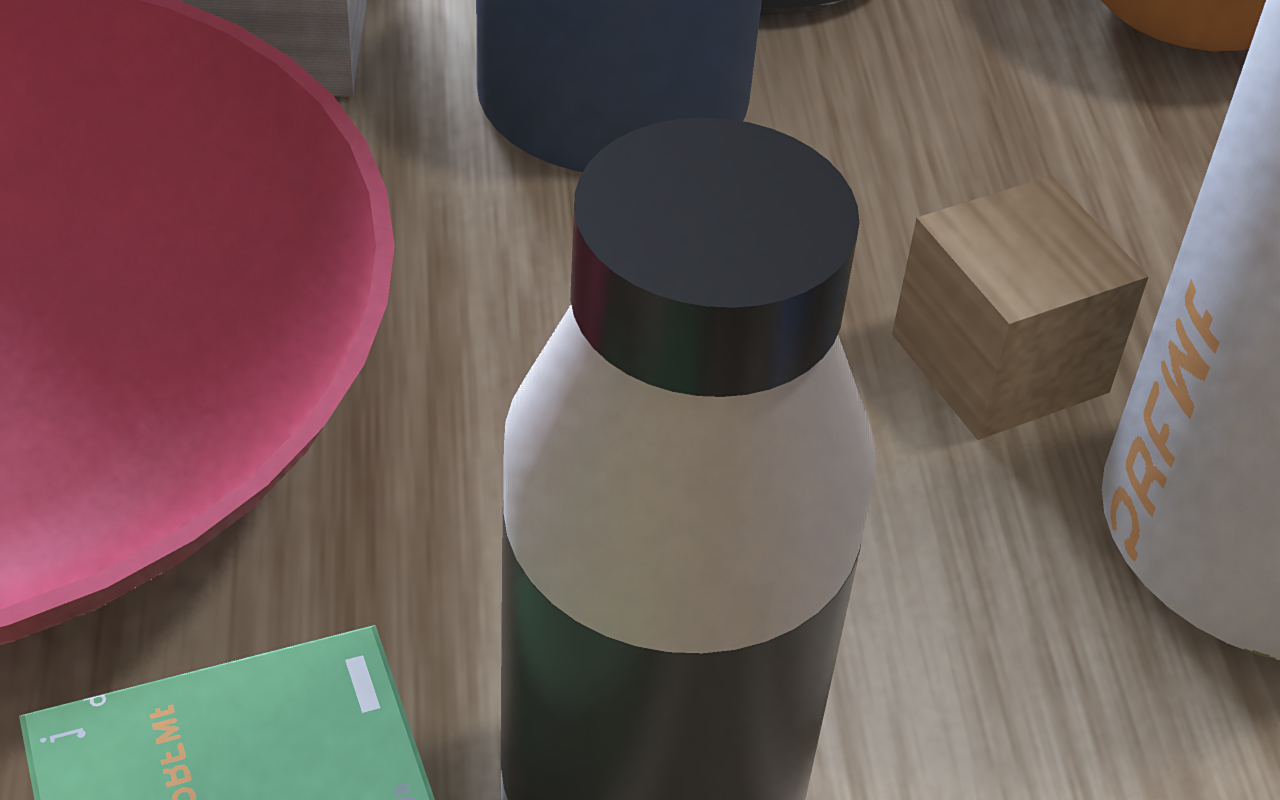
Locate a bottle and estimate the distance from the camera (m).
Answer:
[685,478], 0.210 m

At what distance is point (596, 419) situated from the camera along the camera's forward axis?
21.2cm

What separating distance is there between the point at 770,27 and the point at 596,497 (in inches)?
9.29

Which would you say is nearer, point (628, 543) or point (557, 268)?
point (628, 543)

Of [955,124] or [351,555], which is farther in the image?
[955,124]

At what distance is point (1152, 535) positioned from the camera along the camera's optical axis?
0.314 m

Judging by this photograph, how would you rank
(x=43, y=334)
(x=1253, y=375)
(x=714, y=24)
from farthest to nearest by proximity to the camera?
1. (x=714, y=24)
2. (x=43, y=334)
3. (x=1253, y=375)

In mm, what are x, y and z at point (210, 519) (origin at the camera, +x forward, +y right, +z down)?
(279, -61, 17)

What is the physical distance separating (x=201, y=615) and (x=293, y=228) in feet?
0.242

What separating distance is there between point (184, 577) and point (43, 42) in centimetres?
11.5

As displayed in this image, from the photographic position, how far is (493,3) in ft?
1.239

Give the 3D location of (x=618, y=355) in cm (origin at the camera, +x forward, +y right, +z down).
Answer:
(20.5, -0.2, -0.5)

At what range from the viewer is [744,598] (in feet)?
0.718

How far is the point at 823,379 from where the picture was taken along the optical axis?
214 mm

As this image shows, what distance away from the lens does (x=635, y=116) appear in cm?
38.1

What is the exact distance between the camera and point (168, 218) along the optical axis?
36.1 cm

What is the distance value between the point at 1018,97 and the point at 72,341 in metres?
0.202

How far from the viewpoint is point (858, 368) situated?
0.359 meters
